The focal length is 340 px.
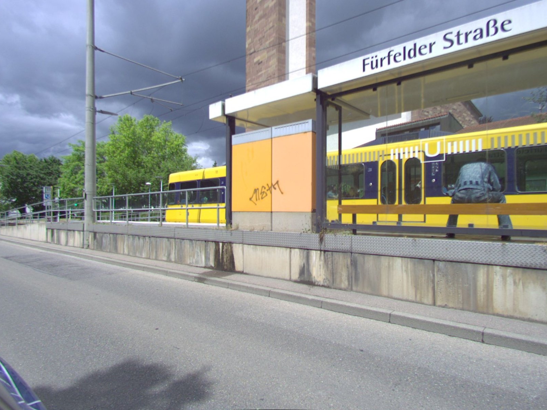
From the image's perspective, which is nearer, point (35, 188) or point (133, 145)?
point (133, 145)

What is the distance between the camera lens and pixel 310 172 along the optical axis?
577 centimetres

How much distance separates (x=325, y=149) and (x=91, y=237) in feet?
30.3

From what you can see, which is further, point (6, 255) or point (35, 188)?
point (35, 188)

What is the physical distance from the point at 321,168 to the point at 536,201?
291 centimetres

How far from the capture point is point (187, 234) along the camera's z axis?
7942 mm

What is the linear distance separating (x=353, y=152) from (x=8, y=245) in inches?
677

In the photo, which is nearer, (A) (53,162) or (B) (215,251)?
(B) (215,251)

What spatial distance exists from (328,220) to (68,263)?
26.3 ft

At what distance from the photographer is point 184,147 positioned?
44.4 metres

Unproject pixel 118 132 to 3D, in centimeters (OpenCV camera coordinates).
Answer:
(-1784, -819, 3947)

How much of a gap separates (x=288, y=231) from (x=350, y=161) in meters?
1.61

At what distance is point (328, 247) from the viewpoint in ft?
17.8

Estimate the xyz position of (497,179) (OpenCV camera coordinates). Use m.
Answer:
(2.91, -0.32, 4.40)

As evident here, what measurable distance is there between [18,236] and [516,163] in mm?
21116

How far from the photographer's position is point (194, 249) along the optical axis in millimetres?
7781

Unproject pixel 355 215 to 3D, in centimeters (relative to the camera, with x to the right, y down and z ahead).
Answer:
(132, 17, 550)

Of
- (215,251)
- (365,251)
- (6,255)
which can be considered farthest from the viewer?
(6,255)

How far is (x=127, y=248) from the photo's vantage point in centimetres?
988

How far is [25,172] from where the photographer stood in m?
62.7

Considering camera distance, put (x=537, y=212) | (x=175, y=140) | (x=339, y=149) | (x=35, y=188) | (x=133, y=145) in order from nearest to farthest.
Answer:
(x=537, y=212) < (x=339, y=149) < (x=133, y=145) < (x=175, y=140) < (x=35, y=188)

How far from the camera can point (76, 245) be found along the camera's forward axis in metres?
12.4

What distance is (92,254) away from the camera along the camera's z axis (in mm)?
10668
